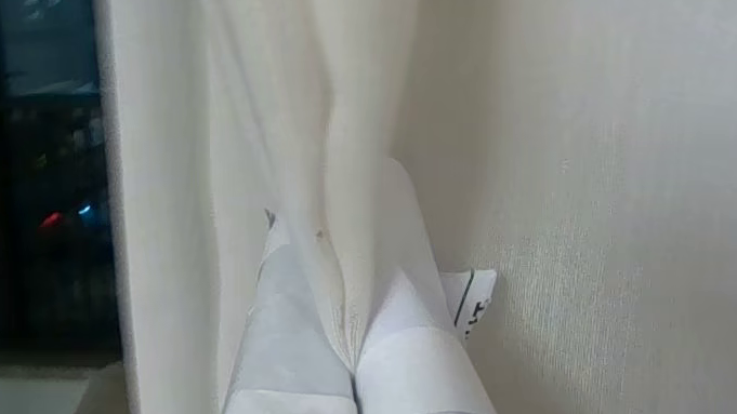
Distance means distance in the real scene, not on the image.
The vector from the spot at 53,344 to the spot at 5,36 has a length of 1.0 meters.
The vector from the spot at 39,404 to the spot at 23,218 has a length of 0.6 meters.
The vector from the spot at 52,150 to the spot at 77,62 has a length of 0.3 meters.
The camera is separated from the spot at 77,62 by 1.9 meters.
